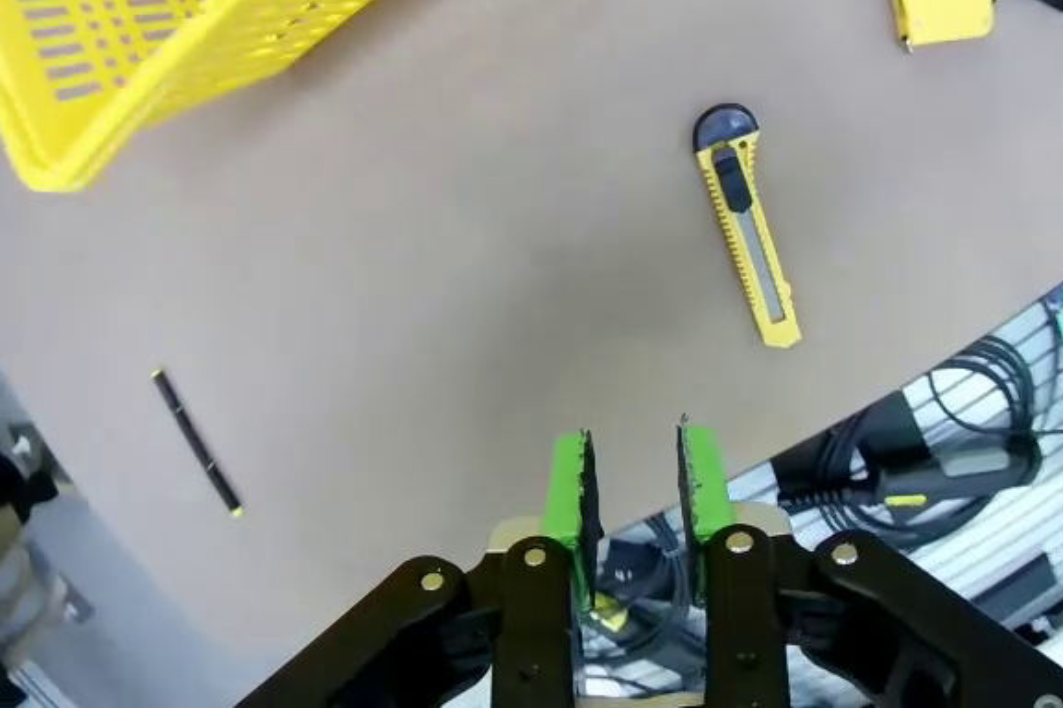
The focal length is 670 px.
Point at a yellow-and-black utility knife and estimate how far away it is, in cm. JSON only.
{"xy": [726, 131], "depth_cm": 35.6}
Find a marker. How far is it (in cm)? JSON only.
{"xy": [161, 380], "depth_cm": 44.2}
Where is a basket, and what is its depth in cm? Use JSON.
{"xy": [120, 39], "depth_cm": 26.0}
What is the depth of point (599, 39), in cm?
35.2
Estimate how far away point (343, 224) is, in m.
0.395
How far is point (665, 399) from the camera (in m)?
0.409
